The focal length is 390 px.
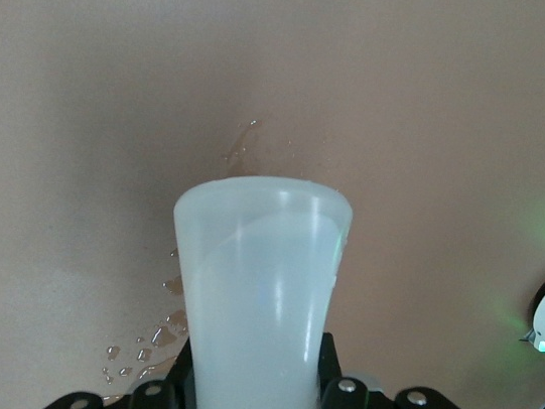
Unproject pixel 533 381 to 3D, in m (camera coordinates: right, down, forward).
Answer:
(0.471, 0.319, 0.676)

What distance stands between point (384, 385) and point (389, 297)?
16.8 cm

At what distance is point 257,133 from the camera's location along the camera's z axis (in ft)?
1.127

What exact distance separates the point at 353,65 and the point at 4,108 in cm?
27.4

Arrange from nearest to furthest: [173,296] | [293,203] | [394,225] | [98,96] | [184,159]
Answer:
[293,203] < [98,96] < [184,159] < [173,296] < [394,225]

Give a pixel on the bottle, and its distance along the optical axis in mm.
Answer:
(260, 289), 124 mm

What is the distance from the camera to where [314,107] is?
34.7 centimetres

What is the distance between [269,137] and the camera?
34.8 cm

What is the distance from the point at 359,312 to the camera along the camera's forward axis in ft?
1.561

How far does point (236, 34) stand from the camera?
0.304 metres

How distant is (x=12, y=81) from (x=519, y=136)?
1.576 ft

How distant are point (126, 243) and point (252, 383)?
0.266m

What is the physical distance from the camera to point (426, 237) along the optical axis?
45.1 cm

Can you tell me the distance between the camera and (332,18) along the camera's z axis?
318 millimetres

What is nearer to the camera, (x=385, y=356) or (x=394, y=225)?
(x=394, y=225)

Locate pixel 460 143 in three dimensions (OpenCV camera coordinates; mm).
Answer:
(200, -65, 406)

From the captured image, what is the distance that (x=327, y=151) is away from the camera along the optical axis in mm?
369

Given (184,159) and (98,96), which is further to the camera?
(184,159)
